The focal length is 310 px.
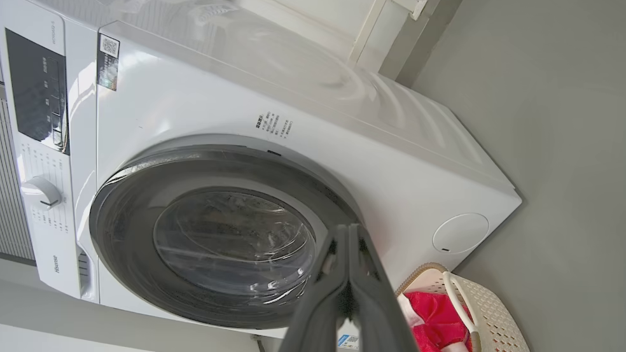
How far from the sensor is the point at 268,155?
46.3 cm

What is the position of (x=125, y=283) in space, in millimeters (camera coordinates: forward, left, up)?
(562, 336, -193)

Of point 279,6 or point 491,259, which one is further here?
point 279,6

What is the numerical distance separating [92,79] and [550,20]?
34.14 inches

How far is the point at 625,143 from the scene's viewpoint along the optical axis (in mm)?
435

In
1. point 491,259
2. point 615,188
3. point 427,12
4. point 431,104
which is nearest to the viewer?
point 615,188

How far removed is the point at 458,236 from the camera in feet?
1.898

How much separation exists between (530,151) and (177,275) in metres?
0.759

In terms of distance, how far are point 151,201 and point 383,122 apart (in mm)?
407

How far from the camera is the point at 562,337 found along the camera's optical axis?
0.419 m

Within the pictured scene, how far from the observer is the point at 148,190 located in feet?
1.595

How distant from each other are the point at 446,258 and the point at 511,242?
12.7 cm

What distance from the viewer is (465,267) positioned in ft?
2.156

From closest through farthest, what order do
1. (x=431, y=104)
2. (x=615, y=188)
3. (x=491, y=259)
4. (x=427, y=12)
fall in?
(x=615, y=188) < (x=491, y=259) < (x=431, y=104) < (x=427, y=12)

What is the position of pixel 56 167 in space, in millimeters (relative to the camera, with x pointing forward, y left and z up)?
(504, 394, 12)

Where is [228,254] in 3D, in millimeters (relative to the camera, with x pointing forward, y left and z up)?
(659, 179, -167)

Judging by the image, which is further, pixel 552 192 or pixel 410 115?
pixel 410 115

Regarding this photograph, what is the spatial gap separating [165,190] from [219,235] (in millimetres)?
164

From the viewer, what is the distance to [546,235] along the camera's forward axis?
0.505 metres

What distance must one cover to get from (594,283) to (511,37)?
63.7 centimetres

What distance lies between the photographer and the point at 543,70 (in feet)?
2.107

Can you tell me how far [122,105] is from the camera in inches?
17.83

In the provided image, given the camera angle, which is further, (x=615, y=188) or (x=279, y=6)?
(x=279, y=6)
